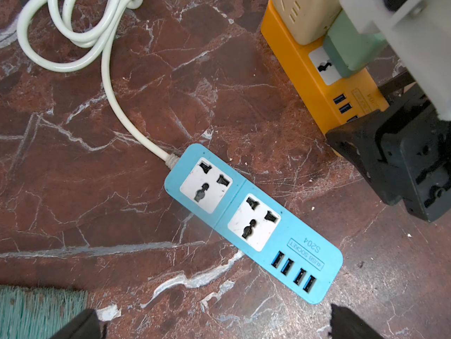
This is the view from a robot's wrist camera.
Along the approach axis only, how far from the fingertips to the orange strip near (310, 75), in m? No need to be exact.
Roughly 0.18 m.
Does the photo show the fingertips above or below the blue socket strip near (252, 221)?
Below.
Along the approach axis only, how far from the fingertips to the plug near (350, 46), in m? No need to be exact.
Roughly 0.16 m.
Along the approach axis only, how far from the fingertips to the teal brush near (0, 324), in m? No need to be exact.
Roughly 0.06 m.
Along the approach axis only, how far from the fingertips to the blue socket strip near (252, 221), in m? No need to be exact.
Roughly 0.10 m.
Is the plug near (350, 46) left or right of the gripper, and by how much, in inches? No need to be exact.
4 in right.
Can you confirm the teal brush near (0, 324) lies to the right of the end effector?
Nope.
